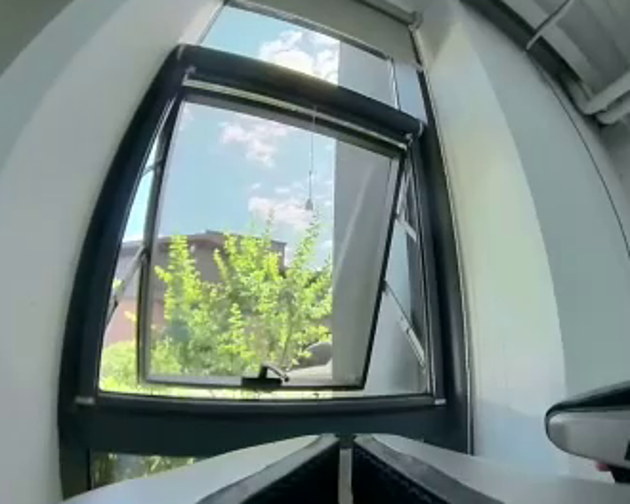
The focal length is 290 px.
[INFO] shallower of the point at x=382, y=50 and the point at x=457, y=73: point at x=457, y=73
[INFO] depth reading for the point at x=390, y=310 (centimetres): 81.4
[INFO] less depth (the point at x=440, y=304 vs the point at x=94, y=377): point at x=94, y=377
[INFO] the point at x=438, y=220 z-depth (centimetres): 71.8
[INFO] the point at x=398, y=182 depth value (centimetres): 87.8
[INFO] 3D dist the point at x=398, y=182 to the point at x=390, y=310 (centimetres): 39.9
